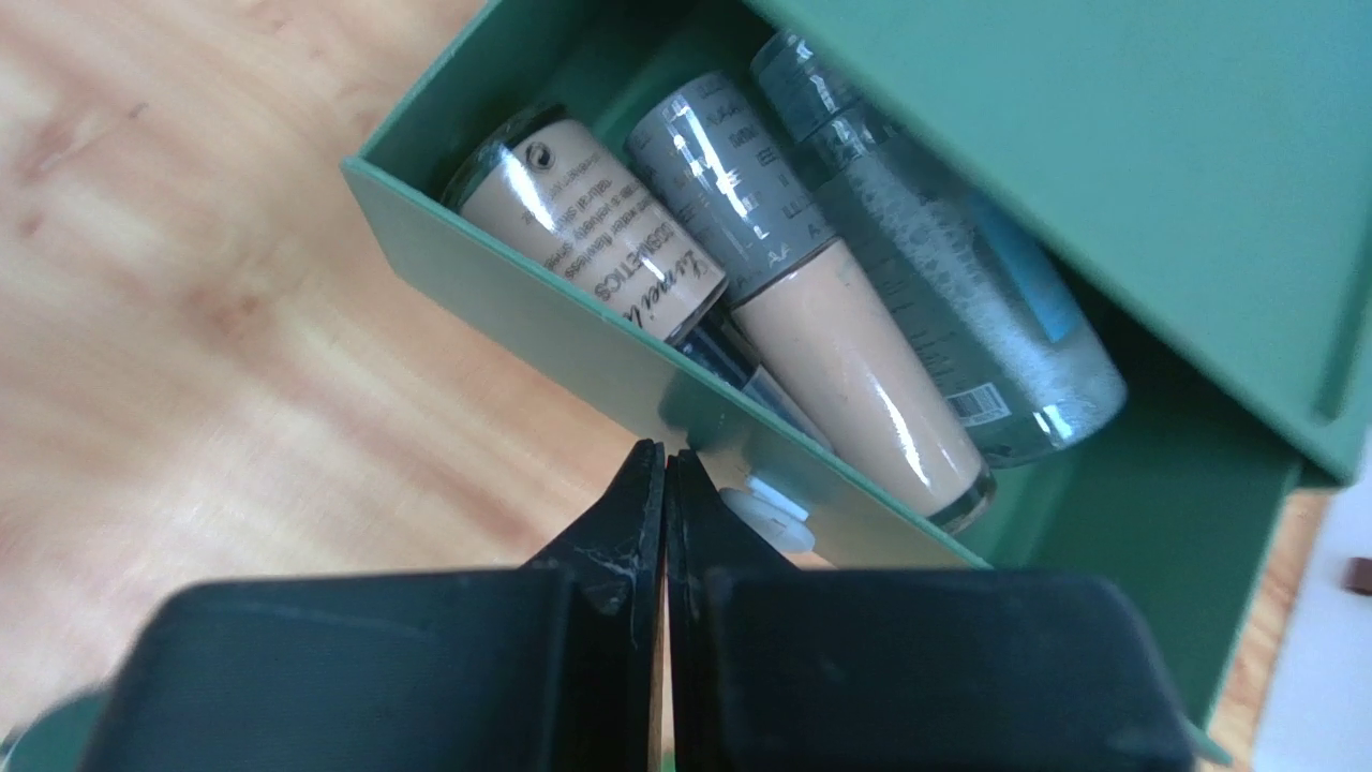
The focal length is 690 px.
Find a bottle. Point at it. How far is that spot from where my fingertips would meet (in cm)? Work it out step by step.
Where the fingertips would meet: at (674, 463), depth ≈ 14.9 cm
Bottle: at (802, 301), depth ≈ 16.1 cm
Ahead = object depth − fingertip depth = 16.1 − 14.9 = 1.2 cm
Right of the fingertips ≈ 3.0 cm
Down from the fingertips ≈ -3.6 cm
Distance = √(ahead² + right² + down²) = √(1.2² + 3.0² + (-3.6)²) = 4.8 cm
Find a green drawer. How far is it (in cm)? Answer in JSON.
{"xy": [1150, 507], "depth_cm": 17.2}
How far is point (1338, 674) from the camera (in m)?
0.400
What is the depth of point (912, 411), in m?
0.165
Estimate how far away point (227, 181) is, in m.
0.281
